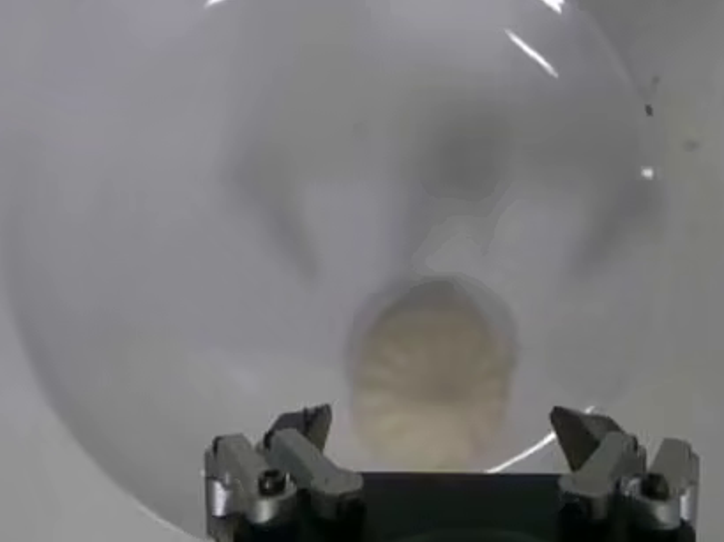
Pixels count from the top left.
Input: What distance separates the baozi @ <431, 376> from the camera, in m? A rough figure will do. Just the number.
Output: 0.30
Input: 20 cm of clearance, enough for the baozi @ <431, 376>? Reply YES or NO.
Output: YES
